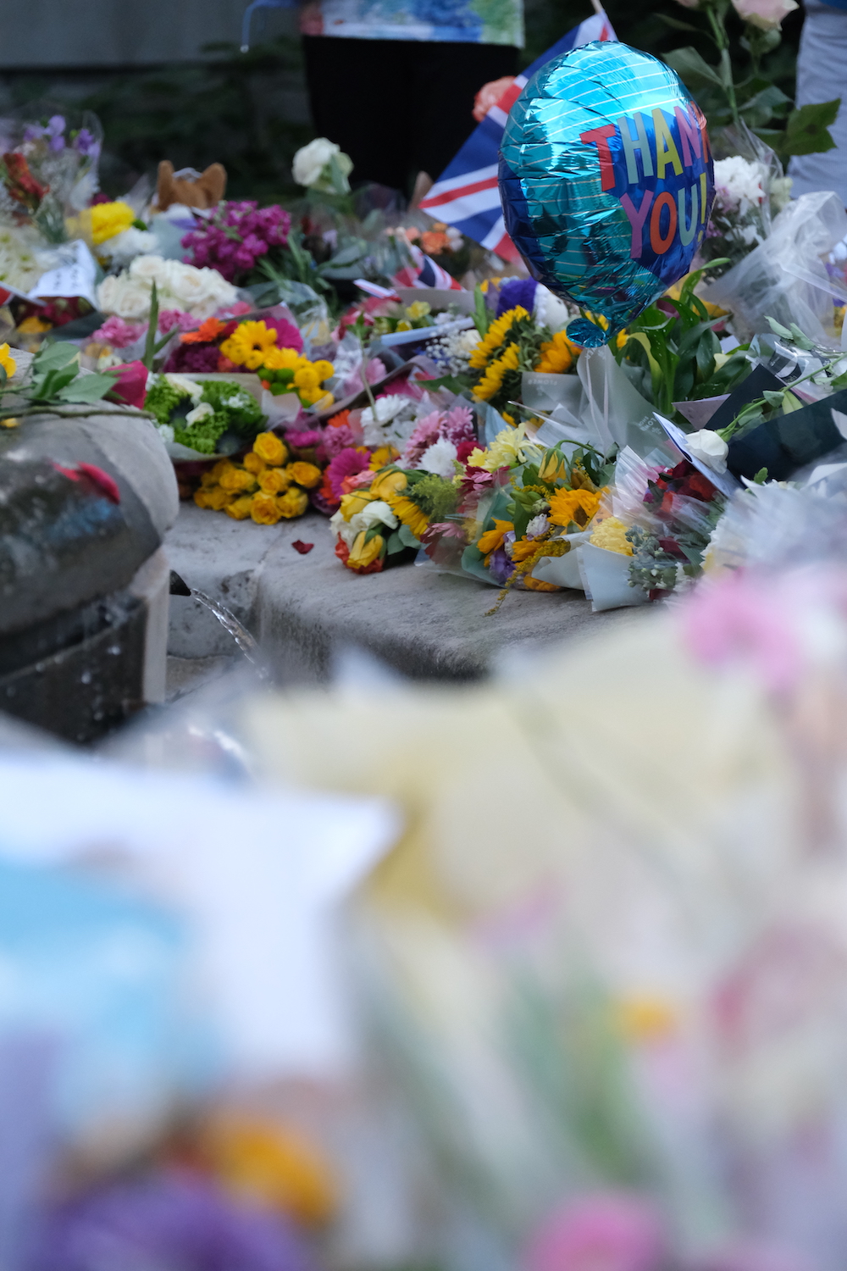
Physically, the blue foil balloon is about 0.40 m in length.
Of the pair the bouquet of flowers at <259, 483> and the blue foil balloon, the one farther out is the bouquet of flowers.
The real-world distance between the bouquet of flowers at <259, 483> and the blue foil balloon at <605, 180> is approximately 1.00 m.
